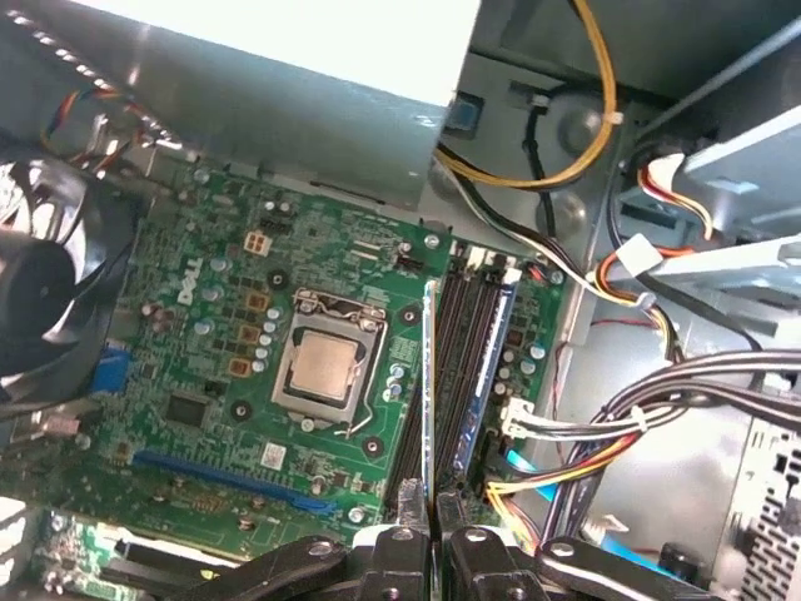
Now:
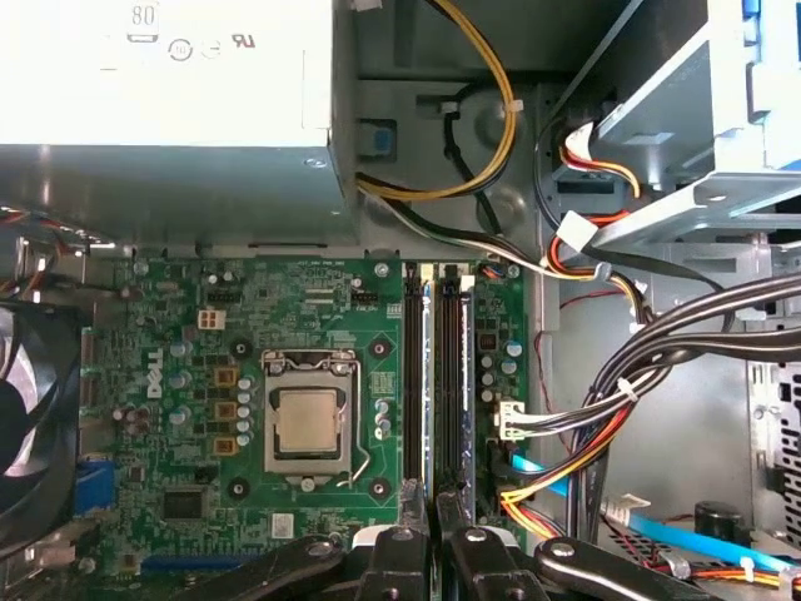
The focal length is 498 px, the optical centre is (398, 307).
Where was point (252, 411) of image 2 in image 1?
[273, 341]
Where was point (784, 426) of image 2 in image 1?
[769, 494]
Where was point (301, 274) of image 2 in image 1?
[353, 224]
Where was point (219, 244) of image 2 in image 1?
[281, 174]
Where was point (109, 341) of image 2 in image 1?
[154, 237]
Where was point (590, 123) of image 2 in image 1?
[679, 154]
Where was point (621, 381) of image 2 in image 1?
[635, 409]
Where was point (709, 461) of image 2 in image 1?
[686, 507]
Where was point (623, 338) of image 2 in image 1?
[647, 370]
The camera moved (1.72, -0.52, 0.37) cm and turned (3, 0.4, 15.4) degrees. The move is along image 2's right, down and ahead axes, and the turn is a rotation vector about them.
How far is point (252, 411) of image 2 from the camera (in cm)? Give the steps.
Match in image 1: (273, 341)
Lens distortion: small
Without the rotation = (273, 341) rotated by (-3, -0.4, -15.4) degrees = (286, 400)
Shift in x = 286 - 252 = 34 px
Pixels from centre = 286 - 398 = -112 px
Depth = (focal length · move right - pixels from centre · move ahead) / shift = (498 · 1.72 - (-112) · 0.37) / 34 = (856.56 - (-41.44)) / 34 = 898 / 34 = 26.4 cm
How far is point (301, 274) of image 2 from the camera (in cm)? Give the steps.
Match in image 1: (353, 224)
Lens distortion: small
Without the rotation = (353, 224) rotated by (-3, -0.4, -15.4) degrees = (333, 265)
Shift in x = 333 - 301 = 32 px
Pixels from centre = 333 - 398 = -65 px
Depth = (focal length · move right - pixels from centre · move ahead) / shift = (498 · 1.72 - (-65) · 0.37) / 32 = (856.56 - (-24.05)) / 32 = 880.61 / 32 = 27.5 cm
